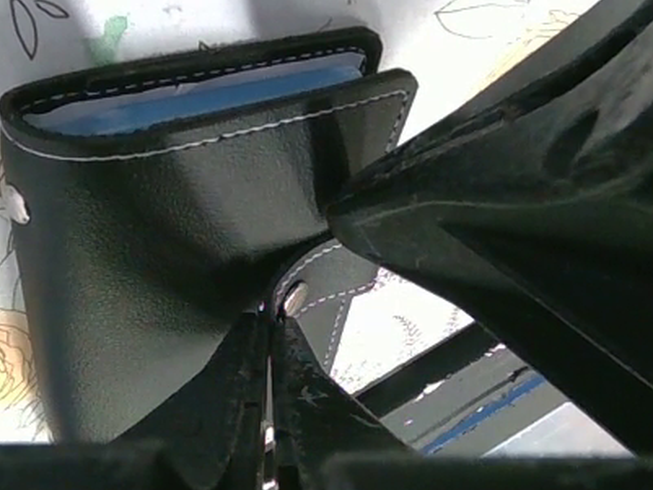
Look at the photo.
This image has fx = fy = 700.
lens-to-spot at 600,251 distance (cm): 9.7
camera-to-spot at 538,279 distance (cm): 10.4
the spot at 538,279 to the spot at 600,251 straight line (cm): 1.0
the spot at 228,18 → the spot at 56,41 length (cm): 2.9
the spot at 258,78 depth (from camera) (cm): 12.3
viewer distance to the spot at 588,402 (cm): 11.3
